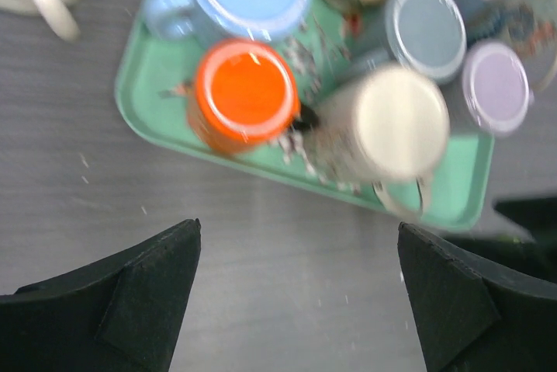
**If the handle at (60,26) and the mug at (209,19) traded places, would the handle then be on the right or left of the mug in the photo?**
right

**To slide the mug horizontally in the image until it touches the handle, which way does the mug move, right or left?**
left

